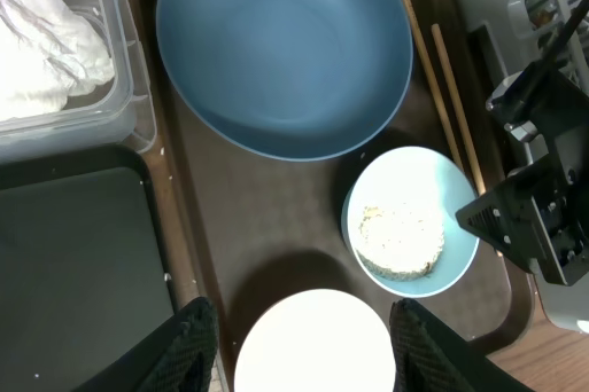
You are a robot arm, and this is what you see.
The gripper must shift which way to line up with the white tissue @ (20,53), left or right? left
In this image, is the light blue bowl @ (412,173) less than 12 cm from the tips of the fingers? no
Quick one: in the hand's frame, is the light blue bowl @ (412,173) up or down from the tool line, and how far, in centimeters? down by 6.1 cm
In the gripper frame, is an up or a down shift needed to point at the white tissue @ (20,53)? up
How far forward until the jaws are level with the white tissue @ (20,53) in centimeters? 18.1 cm
